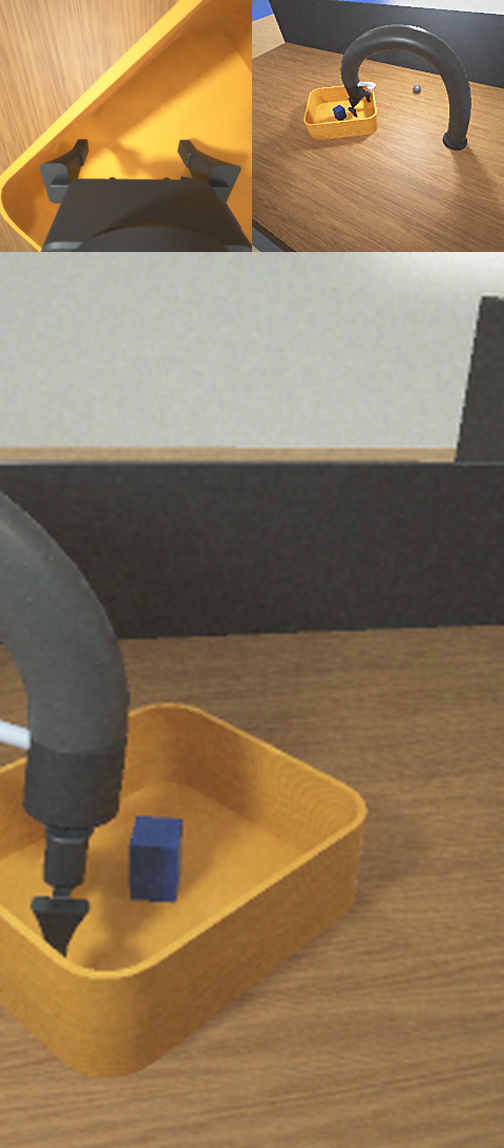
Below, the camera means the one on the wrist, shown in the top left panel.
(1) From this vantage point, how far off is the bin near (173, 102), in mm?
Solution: Roughly 159 millimetres
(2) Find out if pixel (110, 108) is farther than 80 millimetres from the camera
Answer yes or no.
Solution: Yes
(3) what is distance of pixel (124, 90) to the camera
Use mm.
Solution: Roughly 162 millimetres
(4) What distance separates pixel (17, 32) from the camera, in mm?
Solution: Roughly 160 millimetres
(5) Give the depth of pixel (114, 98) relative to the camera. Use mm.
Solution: Roughly 166 millimetres
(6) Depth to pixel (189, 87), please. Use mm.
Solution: Roughly 152 millimetres
